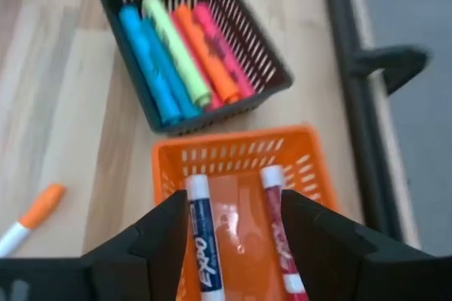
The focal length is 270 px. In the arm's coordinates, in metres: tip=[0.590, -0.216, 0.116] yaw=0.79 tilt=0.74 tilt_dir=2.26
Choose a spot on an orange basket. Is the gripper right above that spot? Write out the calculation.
Orange basket: pixel (242, 159)
Going straight down, the gripper lands at: (210, 225)
Offset right in the image ~ 0.024 m
Offset up in the image ~ 0.051 m
Image right, in the arm's axes = (cos(yaw), sin(yaw)) = (cos(0.79), sin(0.79)) = (0.704, 0.710)
Image up, in the arm's axes = (-sin(yaw), cos(yaw)) = (-0.710, 0.704)
Move = offset right * image right + offset up * image up = 0.024 * (0.704, 0.710) + 0.051 * (-0.710, 0.704) = (-0.019, 0.053) m
Goal = tip + move = (0.590, -0.216) + (-0.019, 0.053) = (0.571, -0.163) m
Distance to move = sqrt((-0.019)**2 + 0.053**2) = 0.056 m
Lined up (within 0.02 m)? 0.056 >= 0.02, so no
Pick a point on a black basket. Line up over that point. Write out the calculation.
Black basket: pixel (269, 62)
Going straight down, the gripper lands at: (210, 225)
Offset right in the image ~ 0.044 m
Offset up in the image ~ 0.126 m
Image right, in the arm's axes = (cos(yaw), sin(yaw)) = (cos(0.79), sin(0.79)) = (0.704, 0.710)
Image up, in the arm's axes = (-sin(yaw), cos(yaw)) = (-0.710, 0.704)
Move = offset right * image right + offset up * image up = 0.044 * (0.704, 0.710) + 0.126 * (-0.710, 0.704) = (-0.058, 0.120) m
Goal = tip + move = (0.590, -0.216) + (-0.058, 0.120) = (0.532, -0.096) m
Distance to move = sqrt((-0.058)**2 + 0.120**2) = 0.133 m
Lined up before the move (within 0.02 m)? 0.133 >= 0.02, so no
